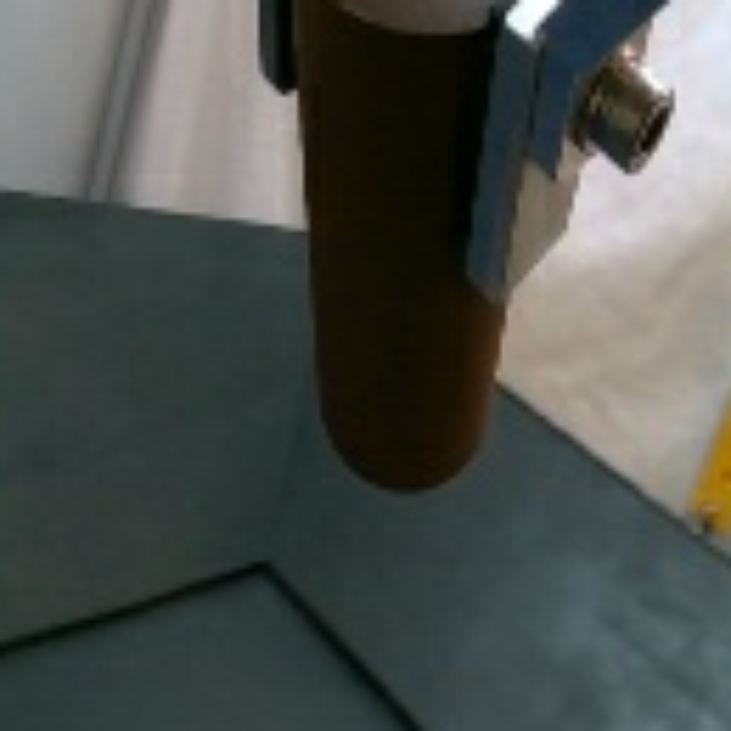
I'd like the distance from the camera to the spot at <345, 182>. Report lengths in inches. 5.5
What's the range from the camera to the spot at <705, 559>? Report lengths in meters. 0.617
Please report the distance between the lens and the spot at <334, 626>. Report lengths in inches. 25.1
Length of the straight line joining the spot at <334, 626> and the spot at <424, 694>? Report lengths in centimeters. 7.6
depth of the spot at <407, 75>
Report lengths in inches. 4.8
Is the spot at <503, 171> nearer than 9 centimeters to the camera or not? No
